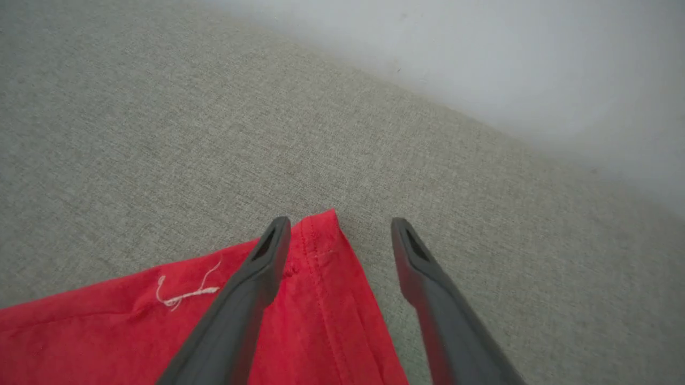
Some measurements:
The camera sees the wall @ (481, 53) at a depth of 26.7 cm.
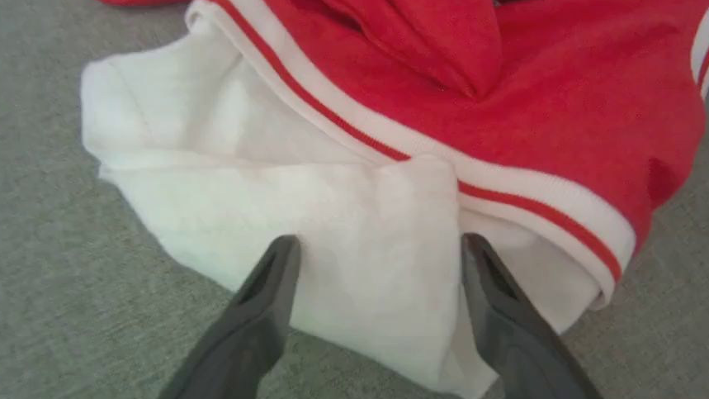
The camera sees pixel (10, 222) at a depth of 12.3 cm.
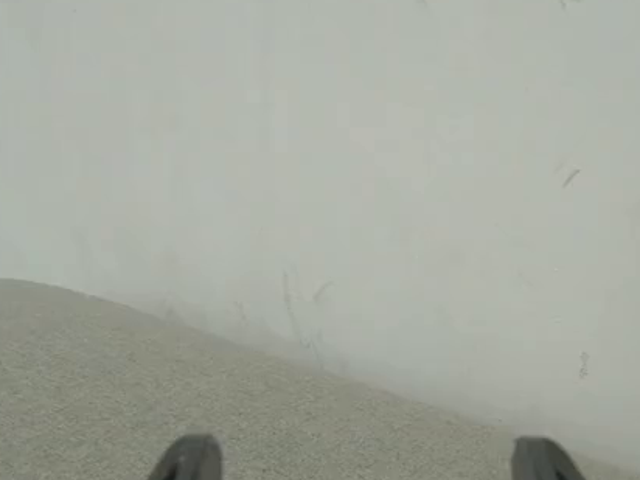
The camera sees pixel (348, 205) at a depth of 60.1 cm.
